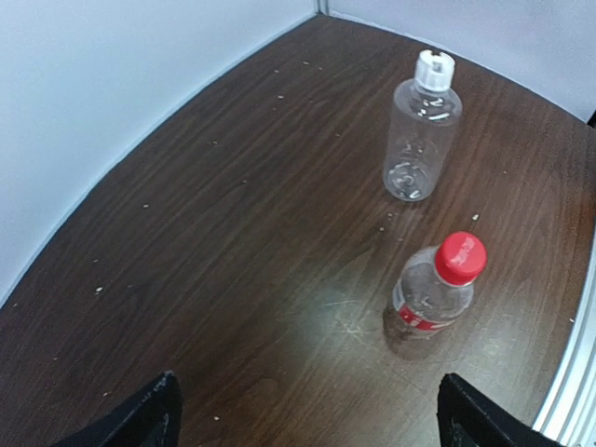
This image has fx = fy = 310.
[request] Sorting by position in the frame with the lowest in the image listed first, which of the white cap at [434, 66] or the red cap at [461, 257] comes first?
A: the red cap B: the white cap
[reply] A
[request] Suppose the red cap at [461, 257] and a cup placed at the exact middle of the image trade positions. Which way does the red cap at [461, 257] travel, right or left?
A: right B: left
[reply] B
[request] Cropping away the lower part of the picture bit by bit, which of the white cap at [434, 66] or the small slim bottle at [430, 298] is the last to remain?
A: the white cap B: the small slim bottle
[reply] A
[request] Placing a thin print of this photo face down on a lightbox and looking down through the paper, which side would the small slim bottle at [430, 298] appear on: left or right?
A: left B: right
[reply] A
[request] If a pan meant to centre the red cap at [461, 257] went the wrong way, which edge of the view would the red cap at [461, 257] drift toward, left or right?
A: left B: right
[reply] B
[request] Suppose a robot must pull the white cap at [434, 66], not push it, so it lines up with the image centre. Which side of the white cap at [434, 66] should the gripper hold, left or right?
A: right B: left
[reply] B
